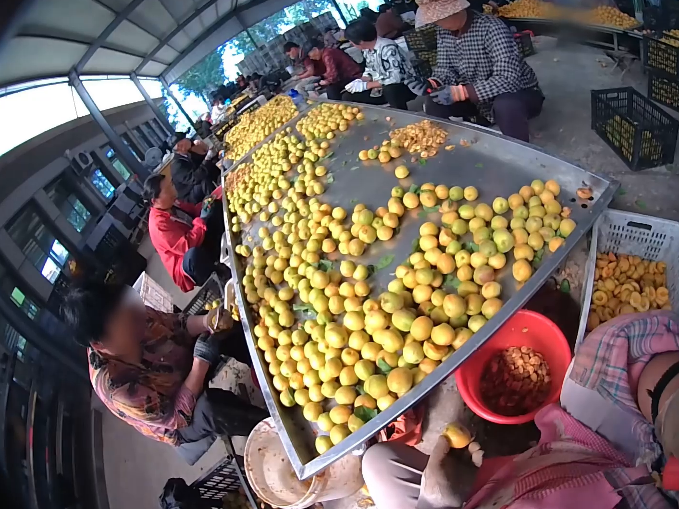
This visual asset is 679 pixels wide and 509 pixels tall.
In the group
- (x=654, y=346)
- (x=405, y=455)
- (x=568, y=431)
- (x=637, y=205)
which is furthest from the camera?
(x=637, y=205)

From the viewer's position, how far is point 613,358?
0.178 metres

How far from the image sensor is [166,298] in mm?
1621

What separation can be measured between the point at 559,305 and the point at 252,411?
1155 millimetres

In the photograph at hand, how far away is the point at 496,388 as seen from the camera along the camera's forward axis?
2.402ft

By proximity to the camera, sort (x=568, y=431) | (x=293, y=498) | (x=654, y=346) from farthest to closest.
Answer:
1. (x=293, y=498)
2. (x=568, y=431)
3. (x=654, y=346)

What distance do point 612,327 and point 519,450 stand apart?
0.780 metres

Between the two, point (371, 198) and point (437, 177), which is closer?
point (437, 177)

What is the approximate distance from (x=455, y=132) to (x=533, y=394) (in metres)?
0.989

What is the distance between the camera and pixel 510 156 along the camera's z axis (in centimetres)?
79.7

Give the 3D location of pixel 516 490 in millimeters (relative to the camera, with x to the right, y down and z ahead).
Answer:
(225, 337, 255)

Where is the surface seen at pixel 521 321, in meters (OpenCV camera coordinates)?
(0.484, 0.183, 0.672)

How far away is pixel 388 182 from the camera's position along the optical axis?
3.500ft

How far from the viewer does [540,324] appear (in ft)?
2.021

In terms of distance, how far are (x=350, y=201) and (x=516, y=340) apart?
755 mm

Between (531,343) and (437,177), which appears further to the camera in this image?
(437,177)

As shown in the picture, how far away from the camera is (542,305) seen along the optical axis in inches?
35.20

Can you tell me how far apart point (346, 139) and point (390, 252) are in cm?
88.8

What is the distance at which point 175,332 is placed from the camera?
3.072 feet

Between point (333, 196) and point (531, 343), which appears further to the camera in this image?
point (333, 196)

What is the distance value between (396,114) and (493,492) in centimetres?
151.1

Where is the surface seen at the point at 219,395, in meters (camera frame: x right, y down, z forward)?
(-0.402, 0.435, 0.811)

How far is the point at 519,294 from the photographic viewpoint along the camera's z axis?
49.5 centimetres
